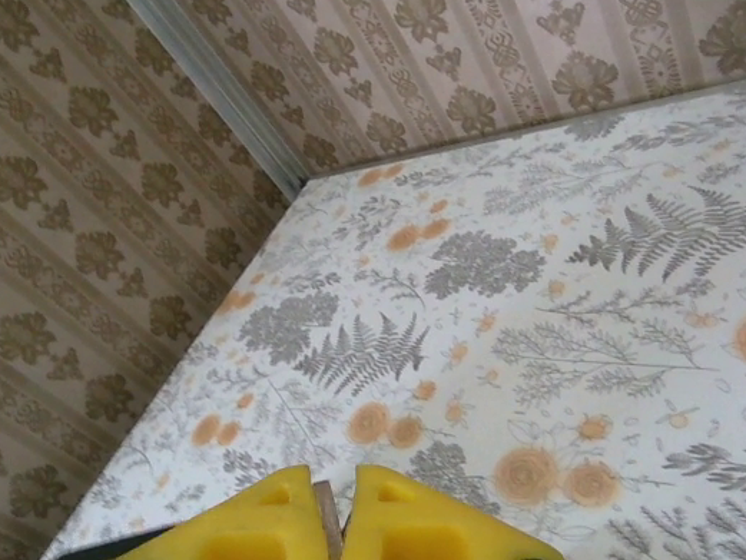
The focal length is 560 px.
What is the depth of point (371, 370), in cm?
52.2
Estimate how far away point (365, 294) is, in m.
0.608
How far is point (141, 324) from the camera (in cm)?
79.8
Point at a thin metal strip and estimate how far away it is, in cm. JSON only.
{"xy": [158, 13], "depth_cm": 79.1}
